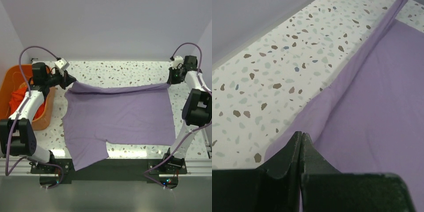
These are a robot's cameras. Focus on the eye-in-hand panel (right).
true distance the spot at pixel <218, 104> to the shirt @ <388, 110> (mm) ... 396
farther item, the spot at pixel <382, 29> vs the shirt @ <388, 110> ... spot at pixel <382, 29>
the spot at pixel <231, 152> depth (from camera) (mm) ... 335
